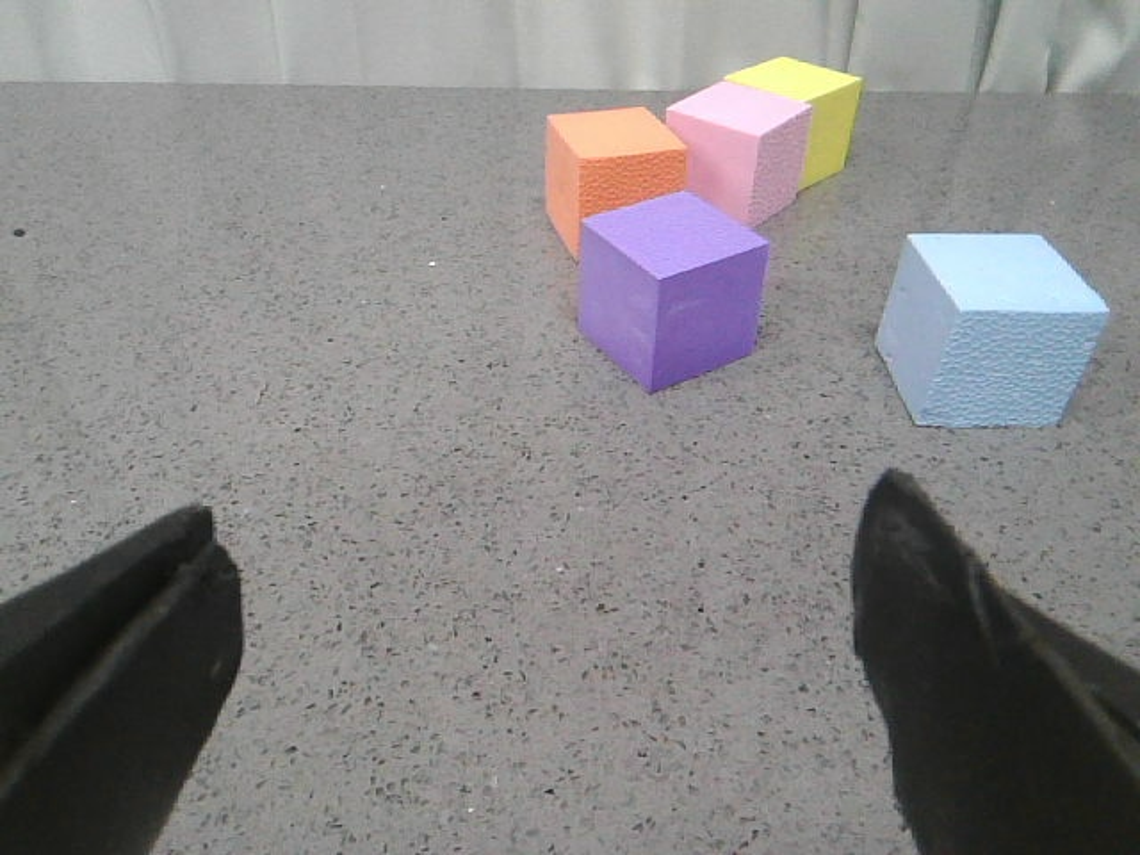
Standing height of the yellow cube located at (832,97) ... 6.0 cm
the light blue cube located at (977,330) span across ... 8.9 cm
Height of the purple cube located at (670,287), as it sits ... 6.0 cm
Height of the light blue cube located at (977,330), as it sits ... 6.0 cm
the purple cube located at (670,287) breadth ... 8.2 cm
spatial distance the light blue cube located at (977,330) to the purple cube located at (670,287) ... 11.9 cm
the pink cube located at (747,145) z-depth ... 47.4 cm
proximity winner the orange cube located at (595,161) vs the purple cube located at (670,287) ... The purple cube
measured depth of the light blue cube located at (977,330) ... 34.0 cm
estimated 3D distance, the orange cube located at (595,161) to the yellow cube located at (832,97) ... 17.8 cm
